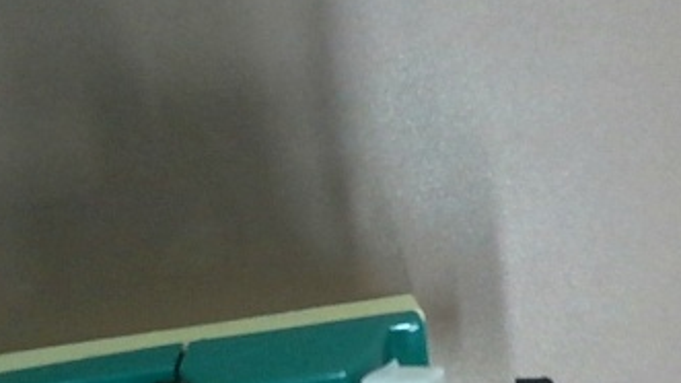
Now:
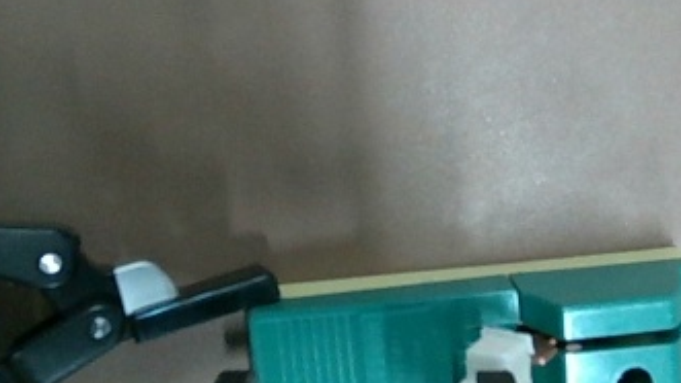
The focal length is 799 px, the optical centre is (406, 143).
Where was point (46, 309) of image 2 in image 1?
out of view
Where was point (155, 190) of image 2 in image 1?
out of view
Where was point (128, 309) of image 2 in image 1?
out of view
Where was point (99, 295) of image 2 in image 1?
out of view
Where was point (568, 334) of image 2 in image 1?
out of view
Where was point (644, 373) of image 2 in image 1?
out of view
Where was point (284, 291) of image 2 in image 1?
out of view
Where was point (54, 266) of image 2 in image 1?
out of view
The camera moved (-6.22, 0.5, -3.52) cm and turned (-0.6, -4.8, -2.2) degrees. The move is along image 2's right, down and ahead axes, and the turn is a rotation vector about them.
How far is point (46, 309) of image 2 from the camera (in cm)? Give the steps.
Match in image 1: out of view, so can't triangulate
Depth by eye ≈ 22.1 cm
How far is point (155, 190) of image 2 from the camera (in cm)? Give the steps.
Match in image 1: out of view, so can't triangulate
Depth by eye ≈ 22.1 cm
